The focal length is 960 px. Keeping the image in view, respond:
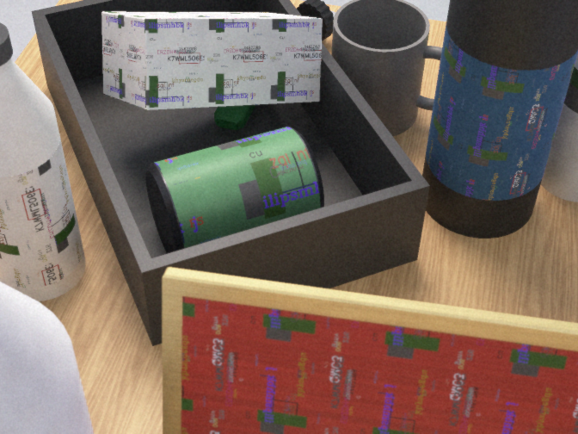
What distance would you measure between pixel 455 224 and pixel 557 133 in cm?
10.2

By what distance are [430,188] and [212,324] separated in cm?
33.4

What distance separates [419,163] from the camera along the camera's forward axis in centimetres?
76.6

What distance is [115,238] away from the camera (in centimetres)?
66.4

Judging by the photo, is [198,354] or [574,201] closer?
[198,354]

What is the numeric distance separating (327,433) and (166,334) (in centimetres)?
8.6

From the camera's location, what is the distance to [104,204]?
669mm

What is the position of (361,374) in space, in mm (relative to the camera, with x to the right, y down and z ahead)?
(31, 68, 414)

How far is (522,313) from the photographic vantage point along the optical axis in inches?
26.03

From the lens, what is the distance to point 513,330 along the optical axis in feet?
1.29

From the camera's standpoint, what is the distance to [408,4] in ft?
2.52

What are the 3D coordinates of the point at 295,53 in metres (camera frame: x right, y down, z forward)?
(0.005, -0.123, 0.721)

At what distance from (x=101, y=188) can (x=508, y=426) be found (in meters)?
0.35

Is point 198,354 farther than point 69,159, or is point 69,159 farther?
point 69,159

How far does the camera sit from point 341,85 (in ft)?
2.34

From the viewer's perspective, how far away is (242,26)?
69.4cm
